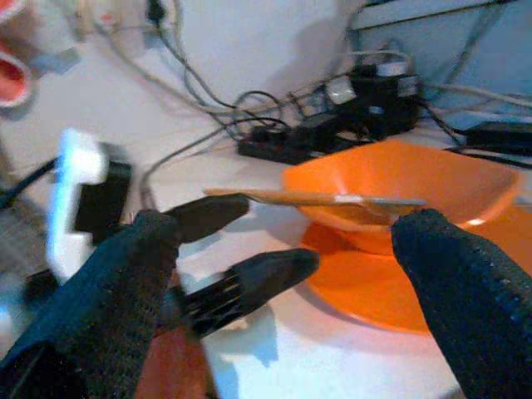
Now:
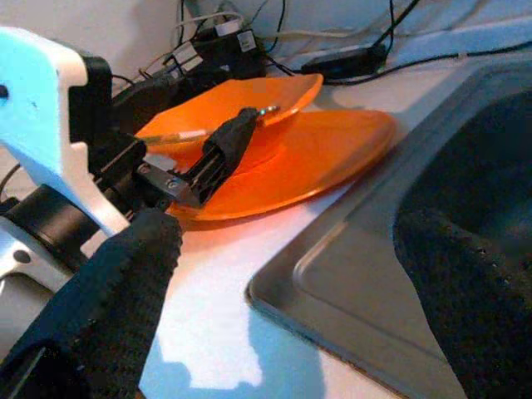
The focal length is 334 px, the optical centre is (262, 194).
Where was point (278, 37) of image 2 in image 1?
[444, 89]
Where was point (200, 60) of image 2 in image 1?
[353, 96]
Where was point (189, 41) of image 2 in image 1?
[346, 74]
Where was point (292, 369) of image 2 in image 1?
out of view
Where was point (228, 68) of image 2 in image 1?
[379, 111]
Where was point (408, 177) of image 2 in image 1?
out of view
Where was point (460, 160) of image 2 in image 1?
out of view
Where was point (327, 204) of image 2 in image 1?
hidden
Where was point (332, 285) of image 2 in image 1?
out of view
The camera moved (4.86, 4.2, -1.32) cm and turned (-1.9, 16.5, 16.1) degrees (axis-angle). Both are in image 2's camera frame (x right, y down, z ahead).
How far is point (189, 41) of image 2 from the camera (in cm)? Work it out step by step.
Same point in image 1: (346, 74)
Lens distortion: small
With the camera's turn undone = (346, 74) rotated by (1.9, -16.5, -16.1) degrees = (212, 58)
Parallax in x = 212 − 189 = 23 px
Pixels from centre = 212 − 262 = -50 px
Depth = (focal length × move right − pixels from centre × move ahead) ÷ parallax = (334 × 4.86 − (-50) × (-1.32)) ÷ 23 = (1623.24 − 66) ÷ 23 = 1557.24 ÷ 23 = 67.7 cm
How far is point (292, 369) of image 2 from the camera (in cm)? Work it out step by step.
Same point in image 1: out of view, so can't triangulate
Depth ≈ 15.0 cm
